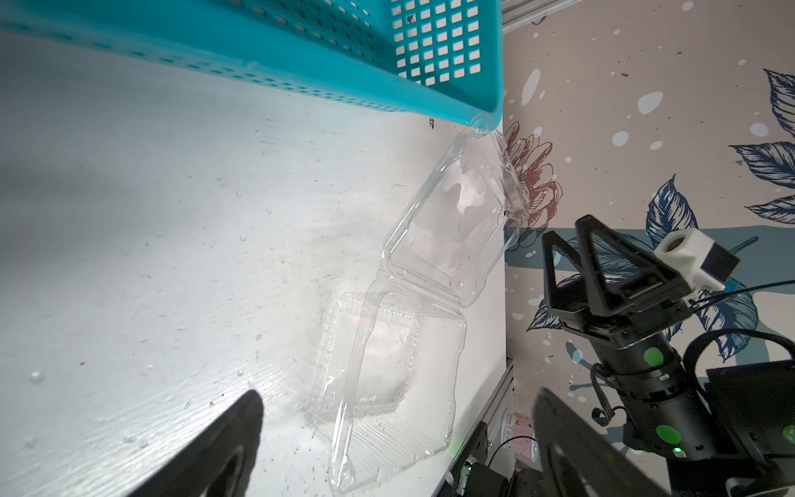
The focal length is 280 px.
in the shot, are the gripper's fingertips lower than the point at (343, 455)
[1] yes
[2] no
2

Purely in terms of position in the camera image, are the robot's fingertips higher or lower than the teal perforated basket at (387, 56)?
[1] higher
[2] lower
2

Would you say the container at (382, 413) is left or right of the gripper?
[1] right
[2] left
2

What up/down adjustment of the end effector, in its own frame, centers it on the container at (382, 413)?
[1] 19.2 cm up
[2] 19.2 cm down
2

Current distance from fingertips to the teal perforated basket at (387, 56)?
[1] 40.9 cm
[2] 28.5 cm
2

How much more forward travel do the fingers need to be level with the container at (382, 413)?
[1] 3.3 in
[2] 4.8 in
2

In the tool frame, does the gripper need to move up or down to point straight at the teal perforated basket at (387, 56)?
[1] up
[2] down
1

